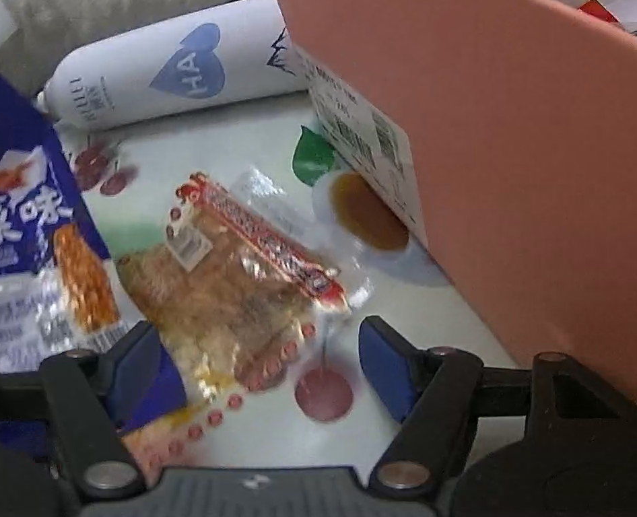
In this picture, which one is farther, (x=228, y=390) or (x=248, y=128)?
(x=248, y=128)

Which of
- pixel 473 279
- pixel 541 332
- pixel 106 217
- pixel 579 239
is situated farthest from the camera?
pixel 106 217

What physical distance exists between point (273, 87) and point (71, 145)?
0.157 metres

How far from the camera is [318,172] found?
0.773ft

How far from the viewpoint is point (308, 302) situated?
188 mm

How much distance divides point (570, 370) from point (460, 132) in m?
0.059

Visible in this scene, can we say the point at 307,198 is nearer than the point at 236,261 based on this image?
No

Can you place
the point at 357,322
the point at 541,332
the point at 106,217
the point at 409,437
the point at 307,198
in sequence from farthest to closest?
the point at 106,217, the point at 307,198, the point at 357,322, the point at 541,332, the point at 409,437

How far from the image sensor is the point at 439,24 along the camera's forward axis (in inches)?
3.59

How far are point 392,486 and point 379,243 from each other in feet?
0.484

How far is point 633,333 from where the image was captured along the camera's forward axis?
82mm

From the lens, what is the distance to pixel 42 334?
0.180 m

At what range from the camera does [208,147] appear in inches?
10.64

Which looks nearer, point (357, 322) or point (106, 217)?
point (357, 322)

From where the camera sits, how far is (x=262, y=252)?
0.667ft

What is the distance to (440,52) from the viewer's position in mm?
98

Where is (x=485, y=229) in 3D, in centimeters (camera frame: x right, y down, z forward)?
(4.5, -0.7, 13.0)

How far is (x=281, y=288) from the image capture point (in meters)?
0.193

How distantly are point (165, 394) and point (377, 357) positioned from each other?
8.6 cm

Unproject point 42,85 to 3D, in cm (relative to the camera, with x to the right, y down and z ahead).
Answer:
(-25.2, -15.6, 38.9)

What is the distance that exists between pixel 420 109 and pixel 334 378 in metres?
0.093

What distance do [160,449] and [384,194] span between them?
13.0 centimetres

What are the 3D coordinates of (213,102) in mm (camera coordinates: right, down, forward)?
(-61, -92, 282)
